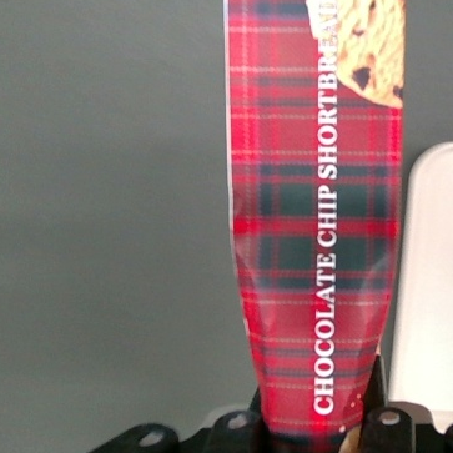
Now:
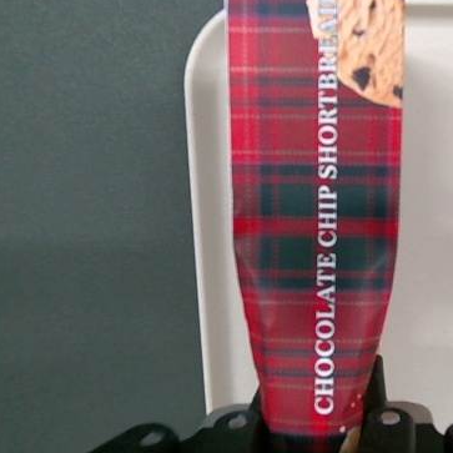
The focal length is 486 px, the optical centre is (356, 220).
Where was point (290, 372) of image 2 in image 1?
moved
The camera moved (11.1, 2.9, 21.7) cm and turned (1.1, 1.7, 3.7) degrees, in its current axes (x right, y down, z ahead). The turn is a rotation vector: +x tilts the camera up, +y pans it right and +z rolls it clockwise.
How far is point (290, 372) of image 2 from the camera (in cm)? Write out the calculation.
Match in image 1: it moved, so can't triangulate
Depth by eye ≈ 11.3 cm
